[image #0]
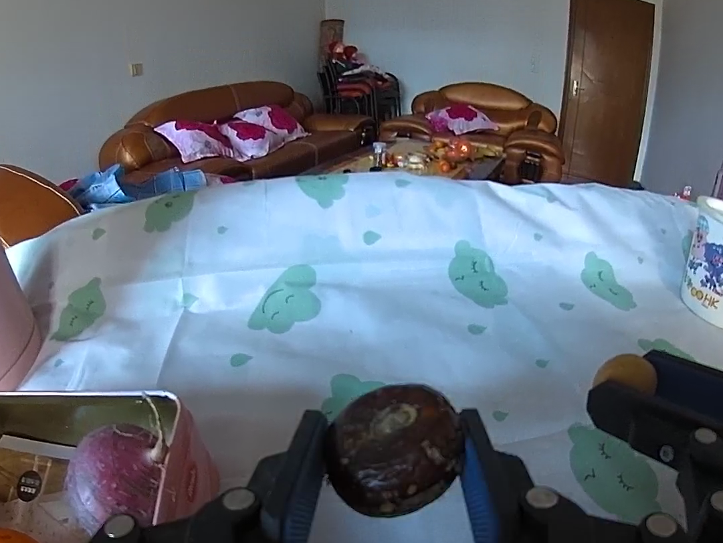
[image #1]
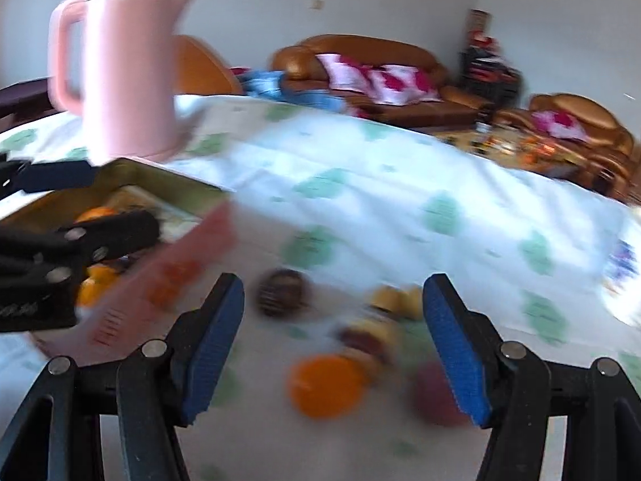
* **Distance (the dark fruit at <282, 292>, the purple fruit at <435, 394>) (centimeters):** 11.8
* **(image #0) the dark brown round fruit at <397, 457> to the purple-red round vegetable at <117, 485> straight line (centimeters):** 9.6
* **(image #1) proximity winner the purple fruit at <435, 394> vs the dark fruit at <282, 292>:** purple fruit
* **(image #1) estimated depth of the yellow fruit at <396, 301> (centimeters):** 23.3
